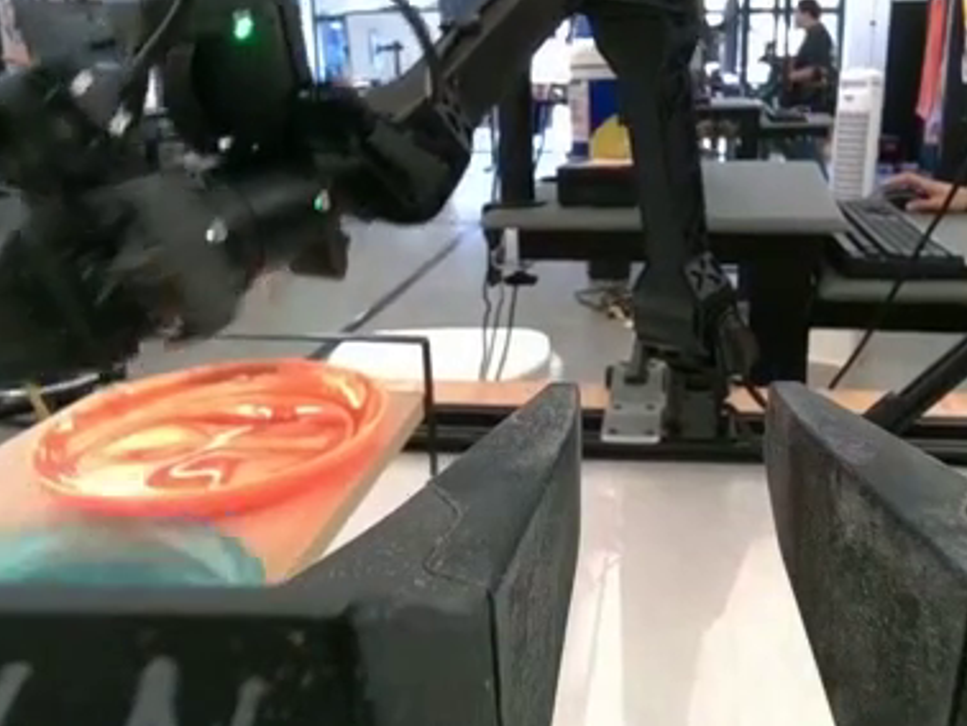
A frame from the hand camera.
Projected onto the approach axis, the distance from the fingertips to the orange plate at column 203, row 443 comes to 24.7 centimeters.
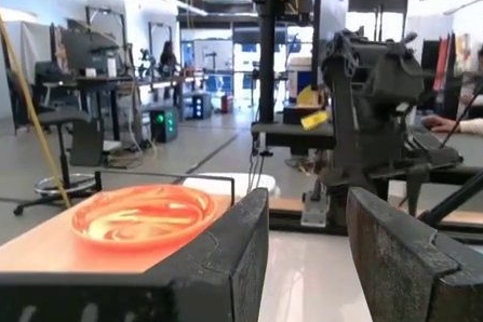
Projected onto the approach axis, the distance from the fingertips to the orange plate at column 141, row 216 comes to 25.6 centimeters.
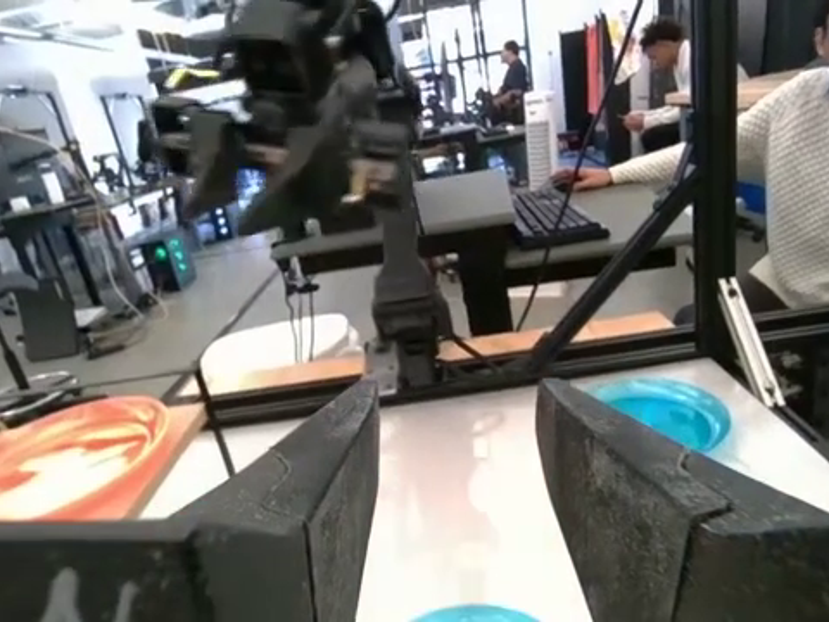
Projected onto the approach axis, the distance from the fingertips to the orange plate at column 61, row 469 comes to 24.6 centimeters.
